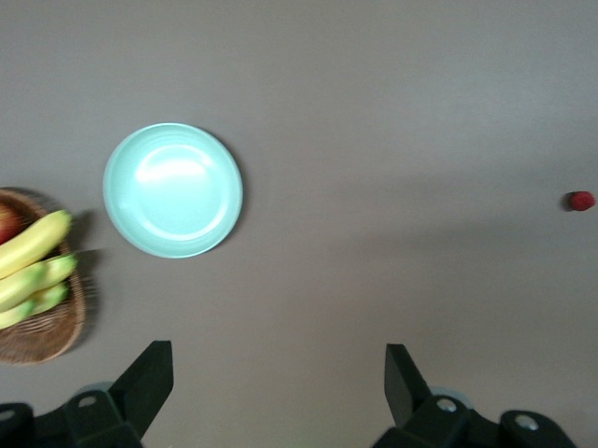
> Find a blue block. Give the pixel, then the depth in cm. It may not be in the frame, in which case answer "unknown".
unknown
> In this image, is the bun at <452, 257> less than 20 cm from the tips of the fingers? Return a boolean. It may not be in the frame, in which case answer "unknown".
unknown
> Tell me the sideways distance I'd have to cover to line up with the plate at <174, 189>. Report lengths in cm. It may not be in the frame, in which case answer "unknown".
Left by 18.4 cm
